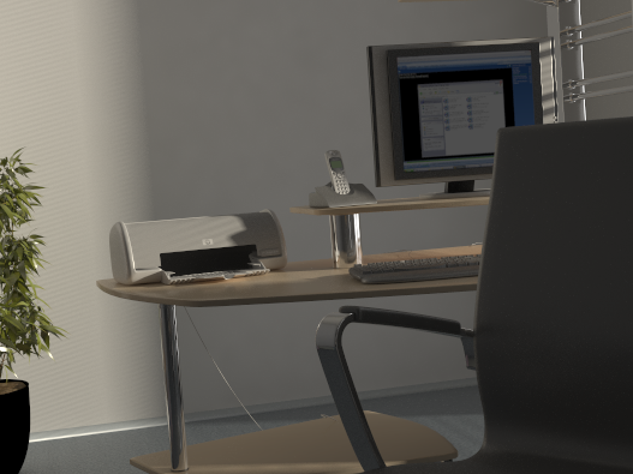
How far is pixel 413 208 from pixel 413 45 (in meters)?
0.46

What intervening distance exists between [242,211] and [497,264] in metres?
2.64

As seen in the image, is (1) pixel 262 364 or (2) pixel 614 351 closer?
(2) pixel 614 351

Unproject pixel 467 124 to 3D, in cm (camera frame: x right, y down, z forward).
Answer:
(41, -30, 287)

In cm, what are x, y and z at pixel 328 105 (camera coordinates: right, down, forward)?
(5, -55, 444)

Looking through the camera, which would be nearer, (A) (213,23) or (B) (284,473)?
(B) (284,473)

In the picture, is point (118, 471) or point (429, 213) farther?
point (429, 213)

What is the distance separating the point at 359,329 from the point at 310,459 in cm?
190

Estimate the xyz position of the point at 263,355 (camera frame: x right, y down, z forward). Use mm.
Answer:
(-219, 493, 4416)

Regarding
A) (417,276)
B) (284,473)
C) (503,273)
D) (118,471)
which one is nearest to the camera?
(503,273)

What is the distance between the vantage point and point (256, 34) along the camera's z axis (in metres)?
4.34

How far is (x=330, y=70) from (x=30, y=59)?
1.21 meters

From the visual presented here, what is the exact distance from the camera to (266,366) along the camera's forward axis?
4423 millimetres

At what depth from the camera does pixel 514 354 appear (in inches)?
69.2

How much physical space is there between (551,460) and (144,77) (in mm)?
2901

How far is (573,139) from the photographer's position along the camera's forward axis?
1770 millimetres

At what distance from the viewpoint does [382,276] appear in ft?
7.75

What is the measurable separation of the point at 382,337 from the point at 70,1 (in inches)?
73.8

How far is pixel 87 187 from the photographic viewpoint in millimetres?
4204

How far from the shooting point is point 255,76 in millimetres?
4353

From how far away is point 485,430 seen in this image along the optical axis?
1.84 meters

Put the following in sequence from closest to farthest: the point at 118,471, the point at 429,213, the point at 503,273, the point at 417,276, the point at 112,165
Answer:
the point at 503,273, the point at 417,276, the point at 118,471, the point at 112,165, the point at 429,213

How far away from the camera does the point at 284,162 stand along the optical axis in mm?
4401
